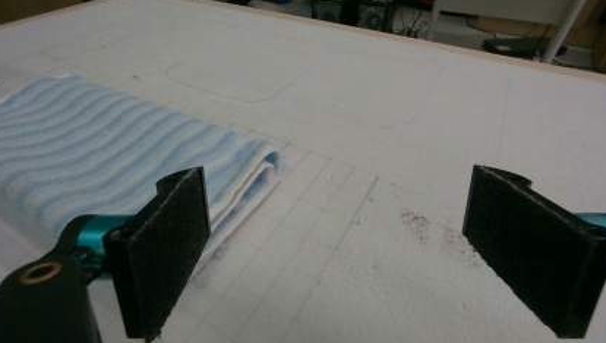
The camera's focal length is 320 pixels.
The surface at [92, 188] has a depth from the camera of 21.4 centimeters.
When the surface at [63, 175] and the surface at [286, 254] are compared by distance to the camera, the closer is the surface at [286, 254].
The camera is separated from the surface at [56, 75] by 35.5 centimeters.
